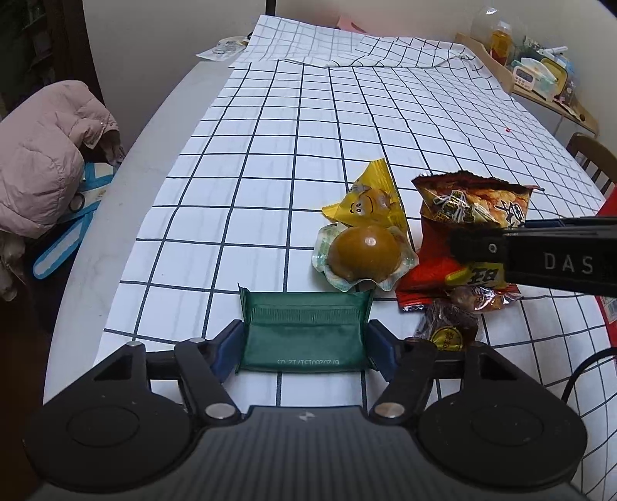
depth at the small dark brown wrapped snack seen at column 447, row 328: 146 millimetres
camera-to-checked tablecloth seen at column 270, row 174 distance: 252 millimetres
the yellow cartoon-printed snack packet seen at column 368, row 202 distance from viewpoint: 199 millimetres
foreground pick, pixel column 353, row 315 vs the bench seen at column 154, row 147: pixel column 353, row 315
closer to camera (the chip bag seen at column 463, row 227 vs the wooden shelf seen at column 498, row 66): the chip bag
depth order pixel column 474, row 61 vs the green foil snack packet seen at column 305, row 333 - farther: pixel column 474, row 61
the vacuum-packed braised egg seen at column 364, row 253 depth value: 172 millimetres
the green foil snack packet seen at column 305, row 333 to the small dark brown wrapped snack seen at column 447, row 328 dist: 81 millimetres
